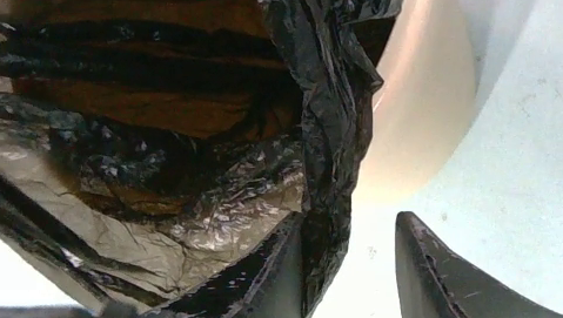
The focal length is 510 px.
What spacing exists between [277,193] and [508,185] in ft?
0.770

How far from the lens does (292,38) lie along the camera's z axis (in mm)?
139

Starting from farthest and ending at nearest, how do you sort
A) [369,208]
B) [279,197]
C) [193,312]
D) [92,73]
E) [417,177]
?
[369,208]
[417,177]
[92,73]
[279,197]
[193,312]

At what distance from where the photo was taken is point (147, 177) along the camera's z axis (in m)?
0.261

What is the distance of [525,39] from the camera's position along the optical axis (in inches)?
15.30

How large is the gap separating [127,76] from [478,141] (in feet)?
0.879

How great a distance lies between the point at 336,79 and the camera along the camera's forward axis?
144 millimetres

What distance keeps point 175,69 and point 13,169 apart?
0.400 feet

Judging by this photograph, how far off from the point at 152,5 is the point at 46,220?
15.4 cm

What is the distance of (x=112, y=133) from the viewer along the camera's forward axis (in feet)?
0.887

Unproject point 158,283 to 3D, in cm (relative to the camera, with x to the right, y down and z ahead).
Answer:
(-5.6, 5.8, 24.5)

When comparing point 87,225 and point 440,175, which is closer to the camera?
point 87,225

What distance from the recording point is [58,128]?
0.268m

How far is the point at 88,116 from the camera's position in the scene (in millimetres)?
274

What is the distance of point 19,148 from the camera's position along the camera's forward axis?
0.852 feet

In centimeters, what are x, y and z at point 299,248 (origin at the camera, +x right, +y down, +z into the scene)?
(0.4, 1.9, 10.9)

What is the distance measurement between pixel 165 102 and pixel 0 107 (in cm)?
9.0

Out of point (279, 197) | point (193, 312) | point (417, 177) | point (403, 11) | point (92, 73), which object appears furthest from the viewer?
point (417, 177)

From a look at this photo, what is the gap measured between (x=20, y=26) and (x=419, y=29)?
0.226m

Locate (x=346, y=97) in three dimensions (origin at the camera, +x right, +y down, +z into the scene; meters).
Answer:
(0.019, -0.018, 0.145)

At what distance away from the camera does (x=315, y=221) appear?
0.138m

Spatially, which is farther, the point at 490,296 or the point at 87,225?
the point at 87,225

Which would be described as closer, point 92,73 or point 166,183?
point 166,183
